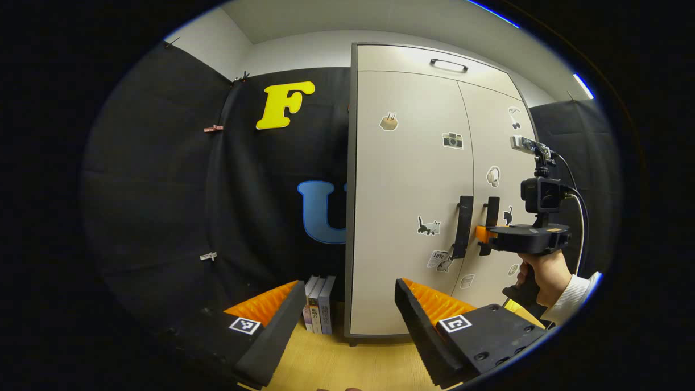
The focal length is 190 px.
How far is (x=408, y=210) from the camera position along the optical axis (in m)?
0.350

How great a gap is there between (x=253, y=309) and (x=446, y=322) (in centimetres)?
11.5

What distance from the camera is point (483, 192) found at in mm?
320

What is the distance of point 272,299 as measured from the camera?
102 millimetres

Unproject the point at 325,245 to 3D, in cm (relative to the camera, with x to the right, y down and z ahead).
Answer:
(-10.3, 25.8, 79.5)

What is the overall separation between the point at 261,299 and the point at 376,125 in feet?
1.216

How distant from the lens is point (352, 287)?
1.229 ft

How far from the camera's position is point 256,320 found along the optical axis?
0.072 m

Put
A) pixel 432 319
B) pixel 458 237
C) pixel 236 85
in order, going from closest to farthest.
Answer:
pixel 432 319 → pixel 458 237 → pixel 236 85

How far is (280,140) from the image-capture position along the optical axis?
0.770 meters

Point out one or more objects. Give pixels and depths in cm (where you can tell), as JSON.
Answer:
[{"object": "bar handle", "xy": [449, 64]}, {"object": "beige double-door shoe cabinet", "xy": [405, 178], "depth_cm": 34.7}, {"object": "wooden floor", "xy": [349, 366]}]

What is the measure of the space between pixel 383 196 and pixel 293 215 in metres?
0.547

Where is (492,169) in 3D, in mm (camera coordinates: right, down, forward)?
(327, -69, 313)

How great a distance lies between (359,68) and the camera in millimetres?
349

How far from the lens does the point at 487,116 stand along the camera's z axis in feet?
1.013

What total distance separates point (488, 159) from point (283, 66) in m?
1.147

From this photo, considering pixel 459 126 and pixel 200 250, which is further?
pixel 200 250

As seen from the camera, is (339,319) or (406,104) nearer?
(406,104)
